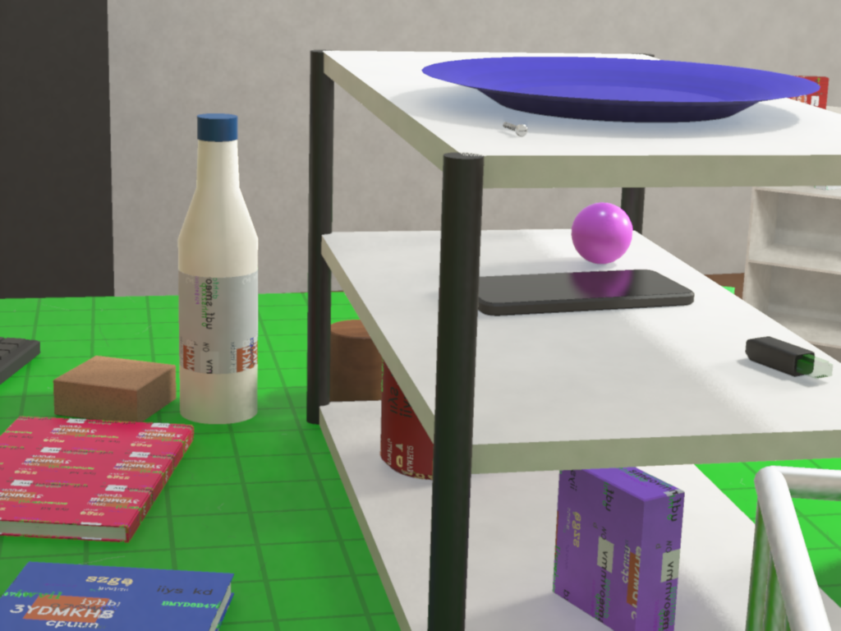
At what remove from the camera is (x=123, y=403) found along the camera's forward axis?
115.0 centimetres

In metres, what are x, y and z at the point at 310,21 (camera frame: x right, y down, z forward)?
(-0.310, -0.823, 4.267)

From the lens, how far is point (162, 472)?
103.2 cm

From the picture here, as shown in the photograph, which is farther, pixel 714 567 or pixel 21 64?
pixel 21 64

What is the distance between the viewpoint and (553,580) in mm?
858

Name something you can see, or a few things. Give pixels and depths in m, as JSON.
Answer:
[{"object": "box", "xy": [619, 546], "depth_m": 0.803}]

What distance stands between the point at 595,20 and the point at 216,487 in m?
3.67

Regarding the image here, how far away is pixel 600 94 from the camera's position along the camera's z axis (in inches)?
33.96

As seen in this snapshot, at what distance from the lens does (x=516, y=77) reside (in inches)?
35.10

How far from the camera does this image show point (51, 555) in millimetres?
922

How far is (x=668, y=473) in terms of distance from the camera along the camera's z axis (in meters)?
1.05

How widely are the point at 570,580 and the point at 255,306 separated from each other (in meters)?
0.41

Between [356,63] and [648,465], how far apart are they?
0.41 meters

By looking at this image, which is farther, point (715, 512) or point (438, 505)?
point (715, 512)

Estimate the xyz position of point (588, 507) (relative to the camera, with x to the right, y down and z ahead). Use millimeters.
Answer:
(91, 104, 822)

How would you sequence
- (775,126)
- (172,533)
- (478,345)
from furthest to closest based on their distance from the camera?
(172,533), (478,345), (775,126)

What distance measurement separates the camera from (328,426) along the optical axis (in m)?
1.12

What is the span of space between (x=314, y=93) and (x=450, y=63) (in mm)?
237
